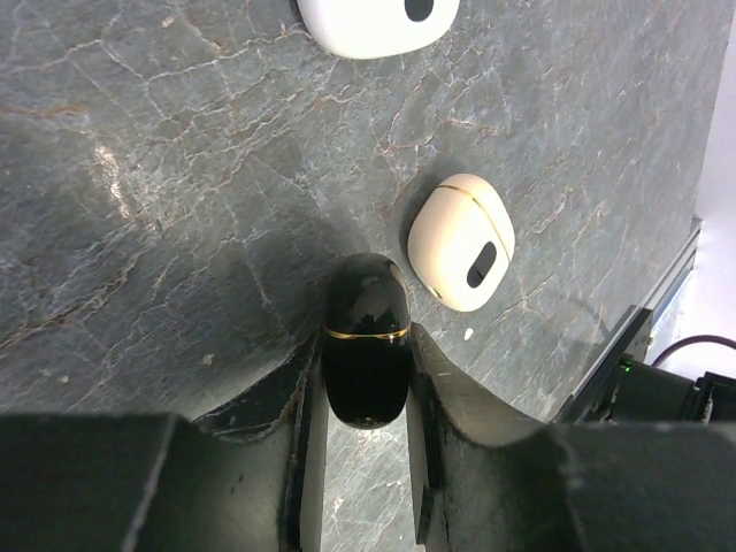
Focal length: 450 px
Which has more distance from the camera: point (102, 301) or point (480, 428)?
Point (102, 301).

How far does point (320, 247) lie from the point of view of this shot?
0.143 meters.

In this image, which is closer: point (682, 390) or point (108, 74)?
Point (108, 74).

When you look at this photo, can you tell me which of the two, point (567, 321) or point (1, 350), is positioned farther away from the camera that took it?
Point (567, 321).

Not the pixel distance, the real one: how far is point (567, 321) from point (320, 247)?
0.241 meters.

